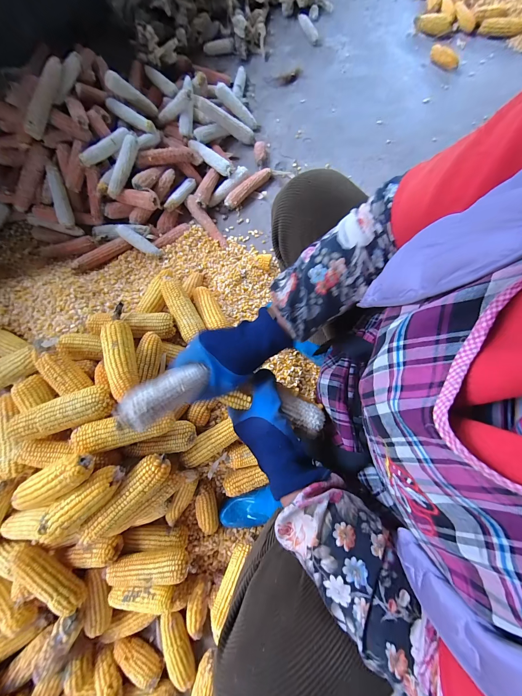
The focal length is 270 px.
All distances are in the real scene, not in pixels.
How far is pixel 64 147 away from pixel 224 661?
3.845ft

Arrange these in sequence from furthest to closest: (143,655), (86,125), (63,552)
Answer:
(86,125), (143,655), (63,552)

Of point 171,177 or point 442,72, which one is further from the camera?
point 442,72

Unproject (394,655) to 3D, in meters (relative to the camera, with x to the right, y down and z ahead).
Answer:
(0.110, 0.253, 0.220)

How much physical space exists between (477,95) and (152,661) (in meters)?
2.145

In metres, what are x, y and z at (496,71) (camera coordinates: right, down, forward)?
(0.991, -1.165, 1.122)

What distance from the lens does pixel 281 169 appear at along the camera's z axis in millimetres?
955

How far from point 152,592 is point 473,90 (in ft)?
6.544

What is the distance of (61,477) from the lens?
1.432ft

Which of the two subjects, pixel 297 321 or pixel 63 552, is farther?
pixel 63 552

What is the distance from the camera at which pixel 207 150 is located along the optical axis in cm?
89.4

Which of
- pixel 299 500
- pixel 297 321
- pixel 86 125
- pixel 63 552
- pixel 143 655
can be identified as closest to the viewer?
pixel 299 500

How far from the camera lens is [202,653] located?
2.070 feet

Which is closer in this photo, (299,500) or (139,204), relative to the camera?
(299,500)

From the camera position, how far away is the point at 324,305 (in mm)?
331

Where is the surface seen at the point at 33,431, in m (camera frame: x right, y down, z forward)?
(-0.411, 0.151, 0.483)

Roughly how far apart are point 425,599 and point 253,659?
6.88 inches

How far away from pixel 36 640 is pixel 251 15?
2.156 meters

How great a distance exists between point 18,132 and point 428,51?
5.181ft

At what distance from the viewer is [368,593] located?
239 millimetres

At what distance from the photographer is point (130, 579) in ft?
1.848

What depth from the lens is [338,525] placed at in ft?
0.879

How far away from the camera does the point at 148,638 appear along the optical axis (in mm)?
651
